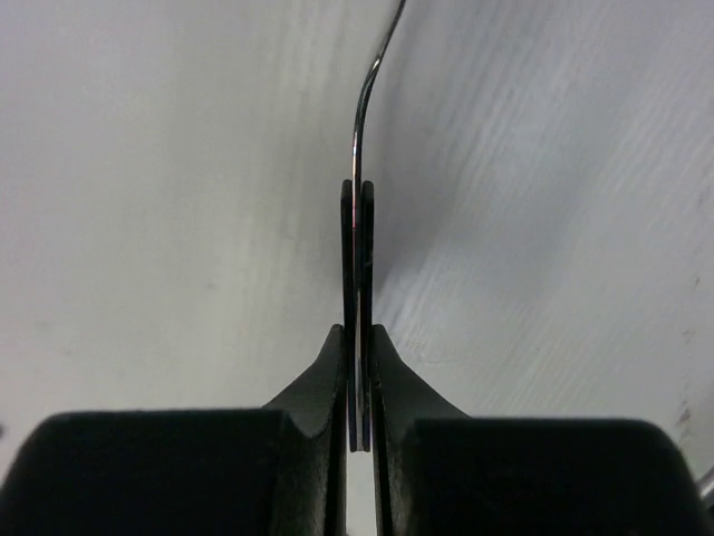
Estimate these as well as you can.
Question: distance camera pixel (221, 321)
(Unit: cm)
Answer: Roughly 17.2 centimetres

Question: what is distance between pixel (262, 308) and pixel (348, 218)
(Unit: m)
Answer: Roughly 0.057 metres

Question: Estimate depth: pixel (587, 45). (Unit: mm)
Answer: Roughly 120 millimetres

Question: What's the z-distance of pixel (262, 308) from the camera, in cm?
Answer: Roughly 16.8 centimetres

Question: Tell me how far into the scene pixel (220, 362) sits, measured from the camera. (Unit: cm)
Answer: Roughly 18.2 centimetres

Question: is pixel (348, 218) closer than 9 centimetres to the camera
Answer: No

